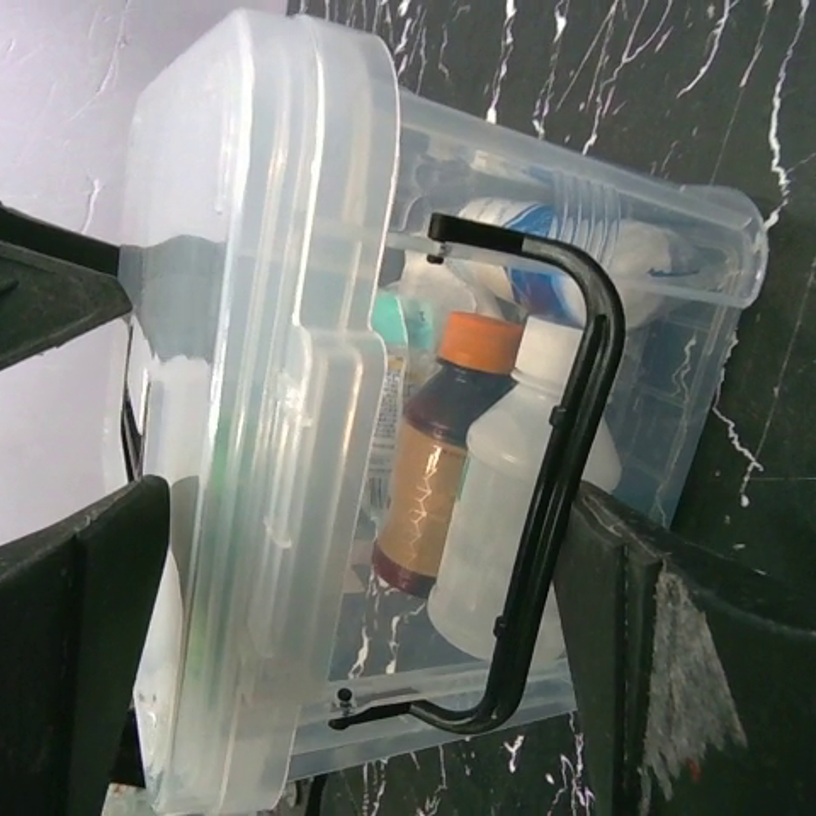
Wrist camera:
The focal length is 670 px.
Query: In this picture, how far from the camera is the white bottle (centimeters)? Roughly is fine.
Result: The camera is 15 cm from the white bottle.
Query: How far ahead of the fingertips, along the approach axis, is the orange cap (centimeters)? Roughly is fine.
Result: Around 2 cm forward.
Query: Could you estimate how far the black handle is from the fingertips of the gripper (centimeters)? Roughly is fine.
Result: Close to 5 cm.
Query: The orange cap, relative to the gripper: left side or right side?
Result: Right, no doubt.
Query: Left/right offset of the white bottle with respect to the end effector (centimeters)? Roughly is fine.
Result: Should be 3 cm right.
